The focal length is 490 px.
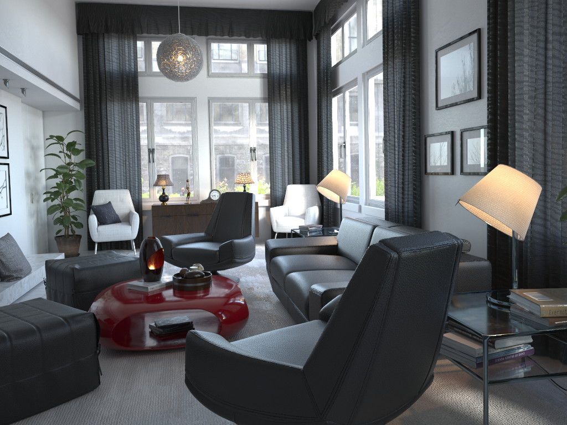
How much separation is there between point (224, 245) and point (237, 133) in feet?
10.5

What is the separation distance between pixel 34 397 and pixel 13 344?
10.1 inches

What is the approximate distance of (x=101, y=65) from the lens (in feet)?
21.4

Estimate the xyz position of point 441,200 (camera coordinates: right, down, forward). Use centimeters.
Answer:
(123, 6, 383)

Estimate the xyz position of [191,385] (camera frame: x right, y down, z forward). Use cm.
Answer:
(-32, 68, 172)

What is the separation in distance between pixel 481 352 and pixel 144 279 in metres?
2.04

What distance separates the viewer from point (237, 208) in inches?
189

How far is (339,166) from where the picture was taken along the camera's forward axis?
659 cm

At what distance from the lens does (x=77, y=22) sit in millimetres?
6550

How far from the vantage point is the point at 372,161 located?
212 inches

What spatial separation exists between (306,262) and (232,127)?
12.8 feet

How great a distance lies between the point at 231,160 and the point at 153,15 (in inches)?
87.3

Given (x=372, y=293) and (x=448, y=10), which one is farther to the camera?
(x=448, y=10)

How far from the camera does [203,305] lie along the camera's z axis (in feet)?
9.08

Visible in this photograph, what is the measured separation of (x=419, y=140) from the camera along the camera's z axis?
13.3 feet

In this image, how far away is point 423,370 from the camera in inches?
62.1

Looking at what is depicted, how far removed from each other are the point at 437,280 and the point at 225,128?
584 cm

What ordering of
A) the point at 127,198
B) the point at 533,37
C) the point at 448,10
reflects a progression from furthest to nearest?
the point at 127,198 > the point at 448,10 > the point at 533,37

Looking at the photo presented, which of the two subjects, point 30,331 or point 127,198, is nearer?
point 30,331

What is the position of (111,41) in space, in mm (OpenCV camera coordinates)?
(-2303, -2026, 6552)

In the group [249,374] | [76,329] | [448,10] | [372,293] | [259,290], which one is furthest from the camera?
[259,290]

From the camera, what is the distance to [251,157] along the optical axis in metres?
7.01

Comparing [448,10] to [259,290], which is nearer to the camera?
[448,10]
